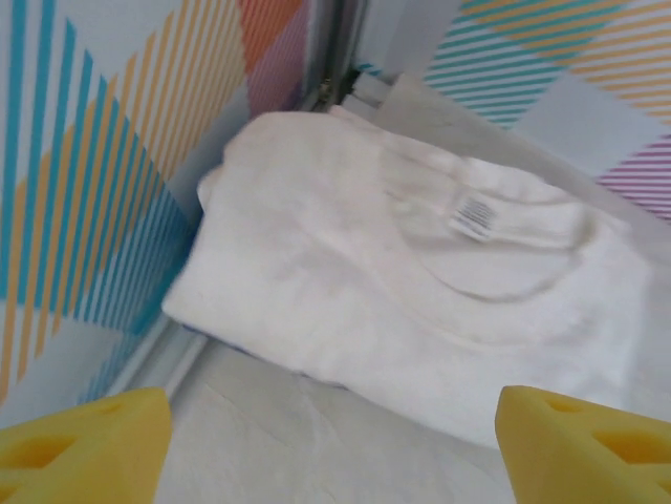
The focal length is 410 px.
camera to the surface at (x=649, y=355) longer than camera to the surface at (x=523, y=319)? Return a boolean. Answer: True
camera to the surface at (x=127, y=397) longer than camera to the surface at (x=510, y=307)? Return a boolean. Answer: False
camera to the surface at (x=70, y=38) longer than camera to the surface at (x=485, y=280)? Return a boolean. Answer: False
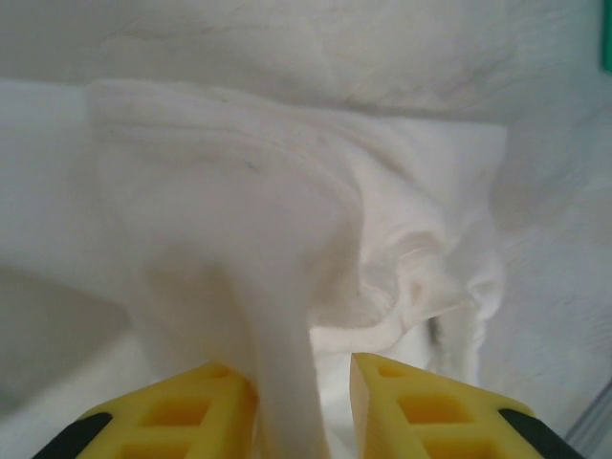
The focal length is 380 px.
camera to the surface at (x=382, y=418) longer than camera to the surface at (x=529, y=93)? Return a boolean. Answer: False
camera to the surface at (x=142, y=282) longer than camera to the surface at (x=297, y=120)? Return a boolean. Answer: False
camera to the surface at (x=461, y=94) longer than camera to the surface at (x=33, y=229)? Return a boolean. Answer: True
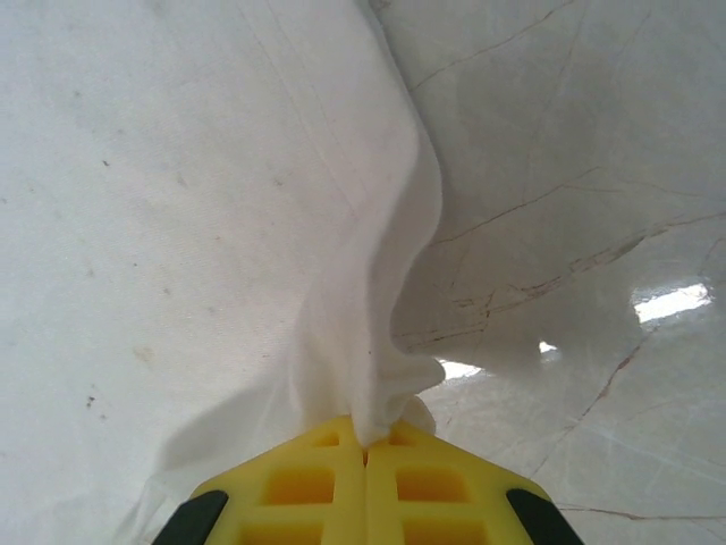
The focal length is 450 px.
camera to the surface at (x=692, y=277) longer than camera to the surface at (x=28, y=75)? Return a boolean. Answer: False
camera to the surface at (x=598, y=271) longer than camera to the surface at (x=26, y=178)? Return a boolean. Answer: False
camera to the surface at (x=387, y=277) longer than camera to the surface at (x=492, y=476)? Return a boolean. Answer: True
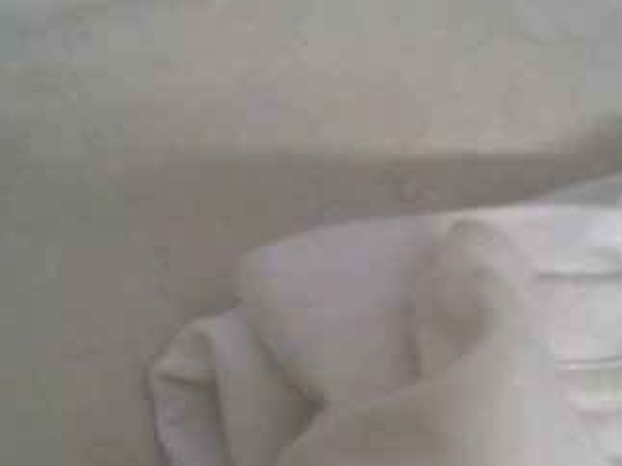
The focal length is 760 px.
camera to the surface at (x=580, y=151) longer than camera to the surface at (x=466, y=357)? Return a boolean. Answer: True
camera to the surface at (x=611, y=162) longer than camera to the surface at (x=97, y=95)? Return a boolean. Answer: True
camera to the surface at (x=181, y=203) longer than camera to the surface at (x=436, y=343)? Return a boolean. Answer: True
